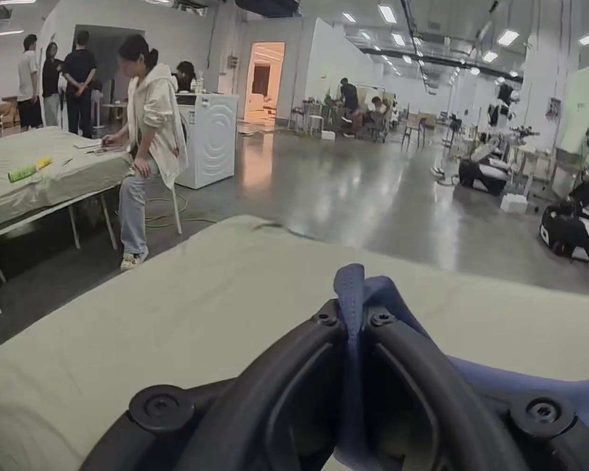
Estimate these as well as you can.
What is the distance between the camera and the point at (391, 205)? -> 2.48 m
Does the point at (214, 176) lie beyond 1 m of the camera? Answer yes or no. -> yes
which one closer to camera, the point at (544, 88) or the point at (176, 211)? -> the point at (176, 211)
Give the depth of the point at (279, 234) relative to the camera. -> 0.85 m
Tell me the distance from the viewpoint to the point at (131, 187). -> 1.22 m
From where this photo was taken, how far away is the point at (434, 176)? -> 3.56 m
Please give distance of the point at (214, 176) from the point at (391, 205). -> 1.75 m
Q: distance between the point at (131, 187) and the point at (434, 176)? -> 3.82 m
